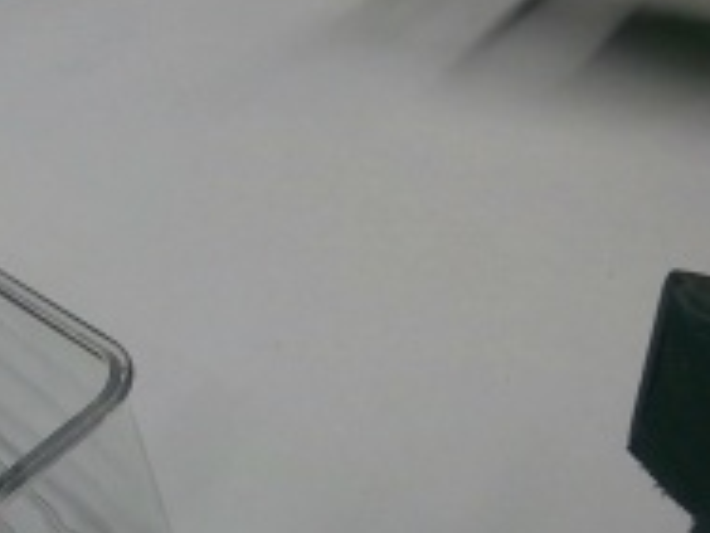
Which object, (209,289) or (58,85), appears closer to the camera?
(209,289)

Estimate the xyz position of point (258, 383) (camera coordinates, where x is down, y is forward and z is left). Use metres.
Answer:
(0.031, 0.213, 0.026)

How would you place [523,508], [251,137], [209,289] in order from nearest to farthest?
[523,508]
[209,289]
[251,137]

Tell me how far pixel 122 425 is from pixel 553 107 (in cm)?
23.2

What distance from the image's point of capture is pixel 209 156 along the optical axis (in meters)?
0.305

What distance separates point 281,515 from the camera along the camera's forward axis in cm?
18.1

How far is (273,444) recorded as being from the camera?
0.197 m

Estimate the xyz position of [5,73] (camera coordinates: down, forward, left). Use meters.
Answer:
(-0.093, 0.377, 0.167)

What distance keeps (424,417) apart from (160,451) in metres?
0.066

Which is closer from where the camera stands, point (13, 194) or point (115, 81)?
point (13, 194)

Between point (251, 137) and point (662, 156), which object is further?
point (251, 137)

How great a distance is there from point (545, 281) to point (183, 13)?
0.845 ft

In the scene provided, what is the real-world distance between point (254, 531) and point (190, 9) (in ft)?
1.011

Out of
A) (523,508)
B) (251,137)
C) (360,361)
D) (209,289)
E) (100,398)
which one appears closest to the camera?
(100,398)

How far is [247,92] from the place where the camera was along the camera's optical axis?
0.341 m

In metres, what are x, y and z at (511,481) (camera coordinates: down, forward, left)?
(0.048, 0.188, -0.034)

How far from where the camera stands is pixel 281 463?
193 millimetres

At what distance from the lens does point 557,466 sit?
19.1 centimetres

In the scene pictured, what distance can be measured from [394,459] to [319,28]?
0.799 ft

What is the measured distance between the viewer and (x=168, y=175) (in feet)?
0.971

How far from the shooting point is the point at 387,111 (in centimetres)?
32.1

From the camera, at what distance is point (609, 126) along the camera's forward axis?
0.301 meters

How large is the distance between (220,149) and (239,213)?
0.044 meters
